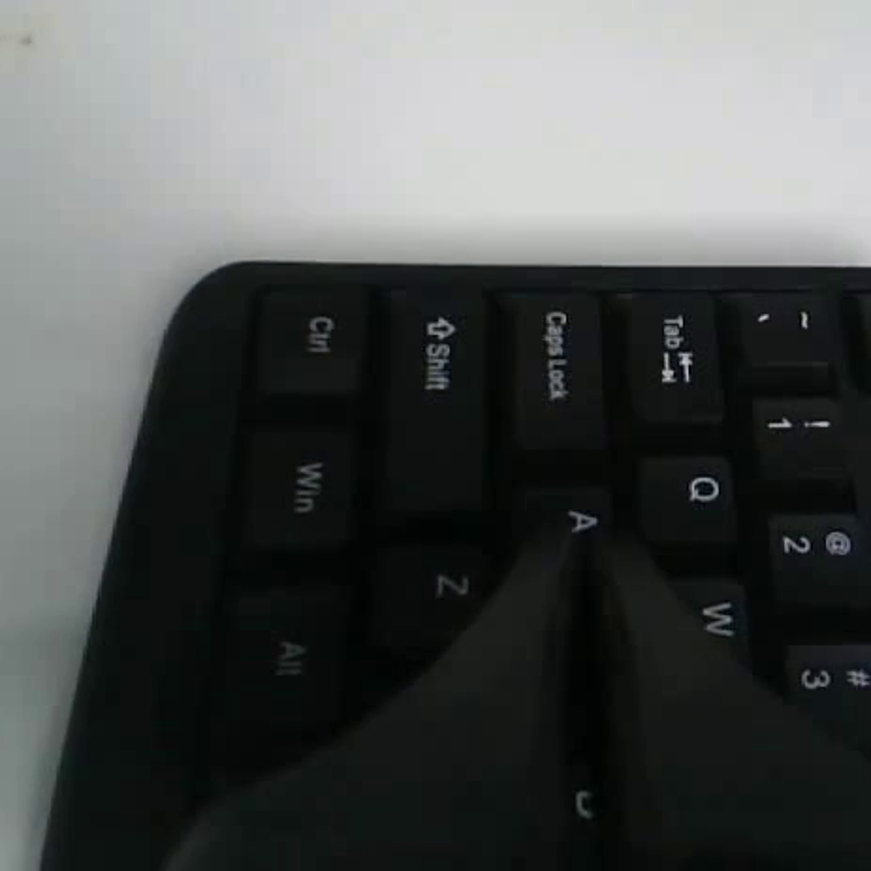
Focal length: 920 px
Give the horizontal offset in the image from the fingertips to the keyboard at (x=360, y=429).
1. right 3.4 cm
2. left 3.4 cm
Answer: 2. left 3.4 cm
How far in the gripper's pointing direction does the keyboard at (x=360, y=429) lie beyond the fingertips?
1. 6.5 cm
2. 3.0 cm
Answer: 2. 3.0 cm
